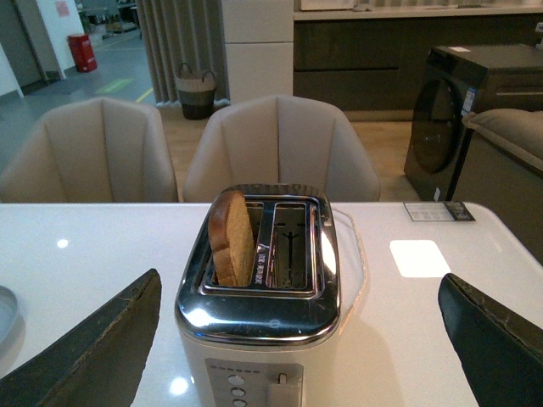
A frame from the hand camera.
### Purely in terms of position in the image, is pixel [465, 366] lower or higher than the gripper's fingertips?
lower

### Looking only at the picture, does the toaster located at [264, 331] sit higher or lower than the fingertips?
lower

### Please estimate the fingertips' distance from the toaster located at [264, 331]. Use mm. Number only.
185

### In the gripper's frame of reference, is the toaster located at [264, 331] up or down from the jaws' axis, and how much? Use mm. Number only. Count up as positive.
-151

